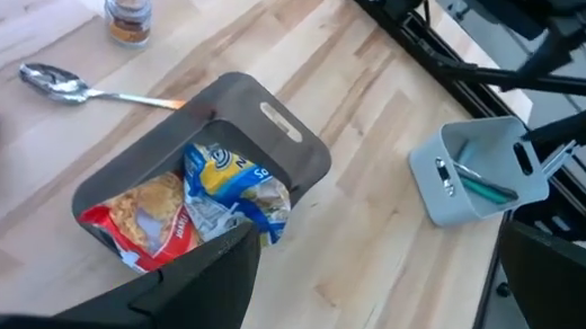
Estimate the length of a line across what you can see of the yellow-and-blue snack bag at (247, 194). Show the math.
Real size ≈ 8.5 cm
Opposite edges: (185, 190), (289, 198)
Size in the image = √((289 - 185)² + (198 - 190)²) = 104 px
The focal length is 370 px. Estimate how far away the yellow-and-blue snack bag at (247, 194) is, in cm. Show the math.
Distance from the camera = focal length × real size / size in the image = 370 × 8.5 / 104 = 30.2 cm
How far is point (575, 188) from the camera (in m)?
0.73
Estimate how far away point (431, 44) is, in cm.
65.9
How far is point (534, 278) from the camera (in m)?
0.09
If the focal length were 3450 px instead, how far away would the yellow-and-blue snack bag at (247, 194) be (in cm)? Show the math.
Distance from the camera = focal length × real size / size in the image = 3450 × 8.5 / 104 = 282.0 cm
